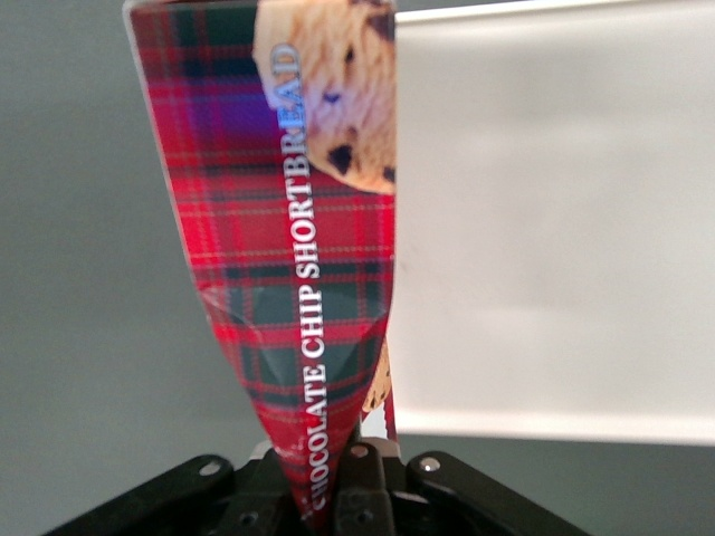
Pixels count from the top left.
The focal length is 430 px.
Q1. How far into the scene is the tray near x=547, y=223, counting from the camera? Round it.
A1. 25 centimetres

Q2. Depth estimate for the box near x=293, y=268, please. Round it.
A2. 8 centimetres

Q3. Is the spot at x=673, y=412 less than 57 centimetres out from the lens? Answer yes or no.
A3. Yes

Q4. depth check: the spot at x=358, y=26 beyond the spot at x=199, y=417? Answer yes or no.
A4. No

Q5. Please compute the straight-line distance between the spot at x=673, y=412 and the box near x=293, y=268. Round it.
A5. 34 centimetres

